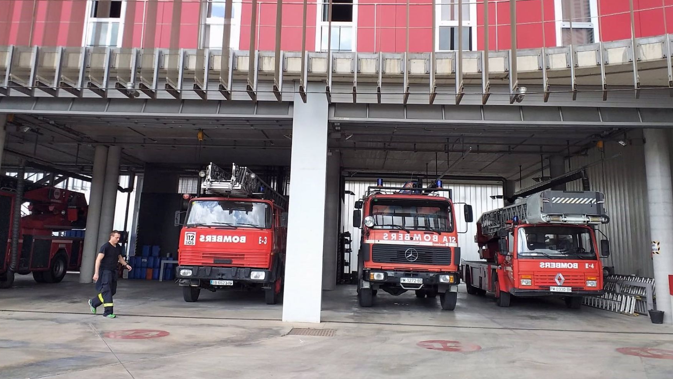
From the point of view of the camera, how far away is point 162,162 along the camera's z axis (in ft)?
68.3

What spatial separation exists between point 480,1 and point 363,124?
4.75m

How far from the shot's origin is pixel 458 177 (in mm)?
20411

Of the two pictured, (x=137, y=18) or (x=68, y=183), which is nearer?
(x=137, y=18)

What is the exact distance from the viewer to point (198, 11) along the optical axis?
35.4 feet

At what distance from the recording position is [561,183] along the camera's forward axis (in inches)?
552

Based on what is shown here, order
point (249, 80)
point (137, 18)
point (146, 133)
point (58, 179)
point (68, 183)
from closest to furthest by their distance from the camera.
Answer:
point (249, 80)
point (137, 18)
point (146, 133)
point (58, 179)
point (68, 183)

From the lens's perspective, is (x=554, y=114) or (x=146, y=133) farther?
(x=146, y=133)

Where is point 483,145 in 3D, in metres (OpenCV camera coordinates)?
(5.06, -1.50, 15.07)

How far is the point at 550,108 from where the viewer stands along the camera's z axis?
9.75m

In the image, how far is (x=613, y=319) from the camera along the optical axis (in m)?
10.4

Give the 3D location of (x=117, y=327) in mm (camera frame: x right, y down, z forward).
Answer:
(-3907, 2458, 7814)

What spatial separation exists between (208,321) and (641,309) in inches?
415

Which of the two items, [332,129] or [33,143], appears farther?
[33,143]

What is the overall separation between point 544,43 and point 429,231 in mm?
4736

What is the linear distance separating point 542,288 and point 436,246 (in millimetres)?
3036

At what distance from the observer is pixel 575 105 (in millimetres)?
9511

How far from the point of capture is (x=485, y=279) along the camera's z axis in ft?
45.3

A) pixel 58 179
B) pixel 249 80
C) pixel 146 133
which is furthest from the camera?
pixel 58 179

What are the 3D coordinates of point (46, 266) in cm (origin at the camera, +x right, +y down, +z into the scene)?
(-977, 258, 1477)

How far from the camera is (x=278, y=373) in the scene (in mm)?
5185

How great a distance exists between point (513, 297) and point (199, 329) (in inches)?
424

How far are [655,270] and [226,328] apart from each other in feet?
31.7
